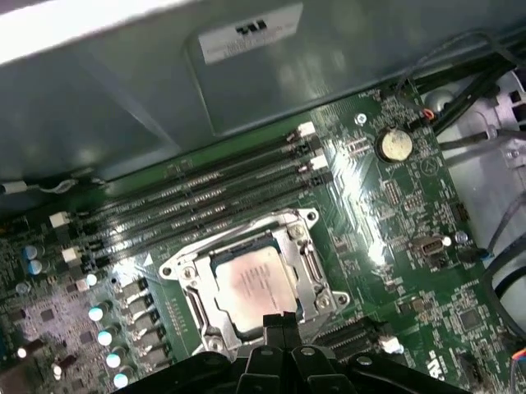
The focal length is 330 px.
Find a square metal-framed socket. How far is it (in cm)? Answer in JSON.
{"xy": [185, 272], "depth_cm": 19.3}
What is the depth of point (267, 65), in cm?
11.9
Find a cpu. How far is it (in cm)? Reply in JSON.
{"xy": [251, 283], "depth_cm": 19.2}
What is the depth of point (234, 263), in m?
0.192
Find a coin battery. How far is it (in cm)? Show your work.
Pixel: (394, 145)
Endpoints: (374, 145), (412, 145)
Span in the image = 412 - 374 = 38 px
Physical span: about 2.3 cm
Depth = focal length * physical span / span in the image = 330 * 2.3 / 38 = 20.0 cm
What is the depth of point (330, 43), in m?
0.121
